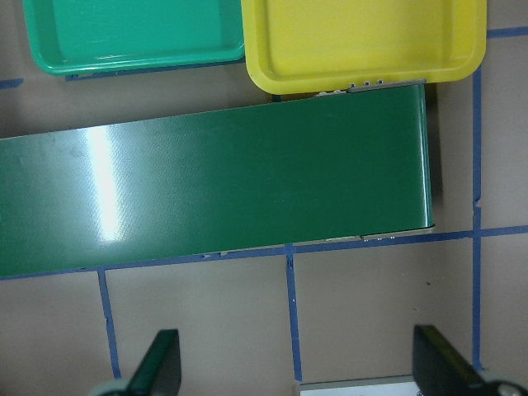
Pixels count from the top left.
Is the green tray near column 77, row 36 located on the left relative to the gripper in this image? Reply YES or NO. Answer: YES
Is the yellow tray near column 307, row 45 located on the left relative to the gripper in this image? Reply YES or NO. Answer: NO
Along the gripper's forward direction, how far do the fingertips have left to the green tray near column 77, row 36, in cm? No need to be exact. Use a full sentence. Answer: The forward distance from the fingertips along the gripper's axis to the green tray near column 77, row 36 is 31 cm.
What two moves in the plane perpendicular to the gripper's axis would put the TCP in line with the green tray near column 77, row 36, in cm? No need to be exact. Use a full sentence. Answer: In the end effector's frame, pointing the fingers straight at the green tray near column 77, row 36 calls for a shift of 23 cm to the left and 21 cm up.
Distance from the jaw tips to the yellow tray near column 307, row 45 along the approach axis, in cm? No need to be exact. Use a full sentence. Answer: Along the tool axis, the yellow tray near column 307, row 45 sits beyond the tool tip by 31 cm.
